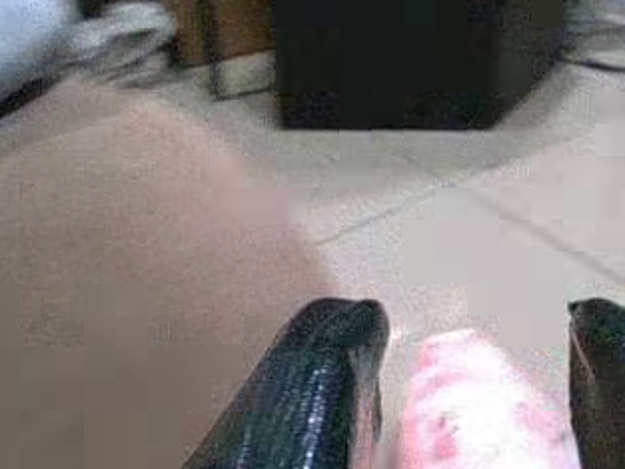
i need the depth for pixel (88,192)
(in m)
0.512 m
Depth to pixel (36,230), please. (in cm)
47.4 cm
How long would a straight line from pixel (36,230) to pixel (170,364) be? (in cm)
13.5 cm
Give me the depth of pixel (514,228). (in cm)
110.4 cm
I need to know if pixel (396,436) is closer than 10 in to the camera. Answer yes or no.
no
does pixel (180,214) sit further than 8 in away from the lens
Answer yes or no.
yes
